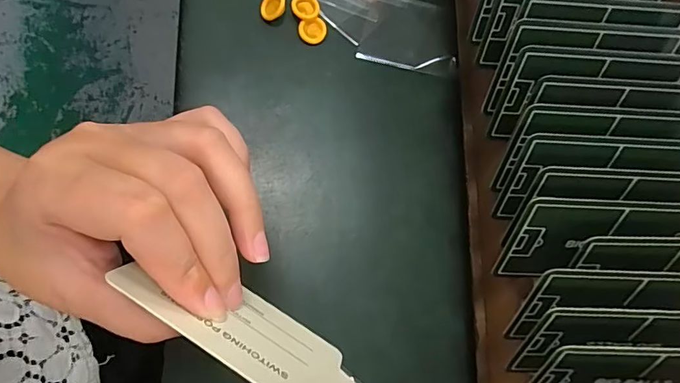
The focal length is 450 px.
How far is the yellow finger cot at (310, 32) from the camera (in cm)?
32.3
